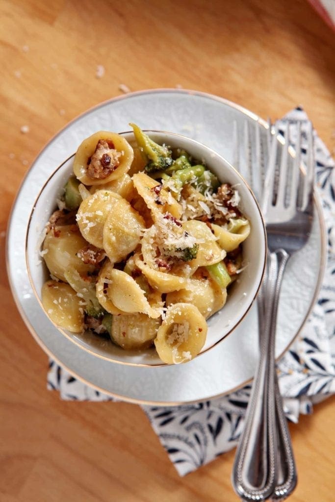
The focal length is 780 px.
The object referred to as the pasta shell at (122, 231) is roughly 2.7cm long.
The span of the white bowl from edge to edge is 11.4cm.
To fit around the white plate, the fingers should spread 17.1cm.
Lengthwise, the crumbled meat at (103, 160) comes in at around 1.9cm.
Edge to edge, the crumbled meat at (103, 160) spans 1.3cm.
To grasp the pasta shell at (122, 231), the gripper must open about 1.7cm.
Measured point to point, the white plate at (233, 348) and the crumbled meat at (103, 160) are 13.8cm apart.
